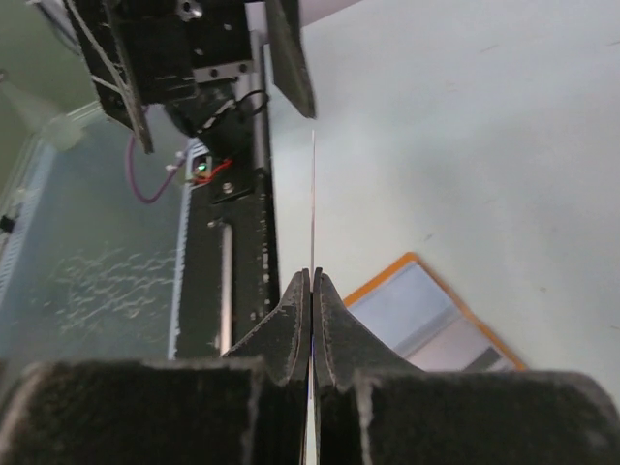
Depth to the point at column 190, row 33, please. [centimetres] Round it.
Roughly 27 cm from the viewpoint.
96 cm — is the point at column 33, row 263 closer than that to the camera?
yes
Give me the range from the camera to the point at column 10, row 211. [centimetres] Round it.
Roughly 80 cm.
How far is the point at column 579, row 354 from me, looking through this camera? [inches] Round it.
Looks like 13 in.
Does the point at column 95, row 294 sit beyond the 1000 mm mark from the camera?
no
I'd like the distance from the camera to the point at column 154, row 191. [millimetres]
Maybe 648 mm.
